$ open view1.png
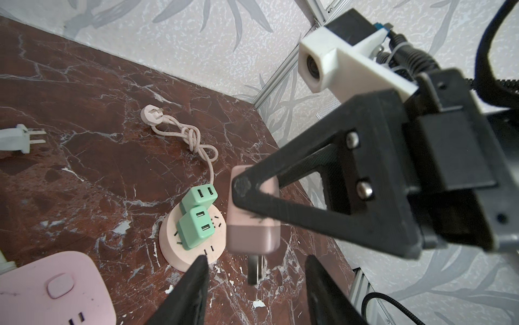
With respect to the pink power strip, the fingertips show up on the right side of the frame.
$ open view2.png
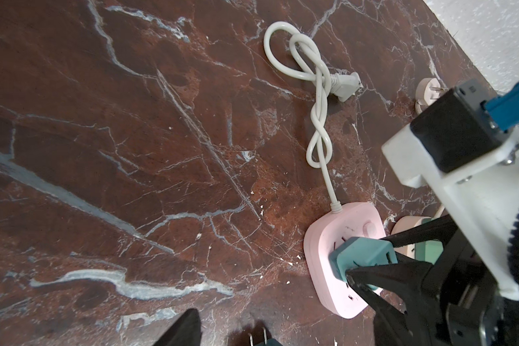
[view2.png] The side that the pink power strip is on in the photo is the right.
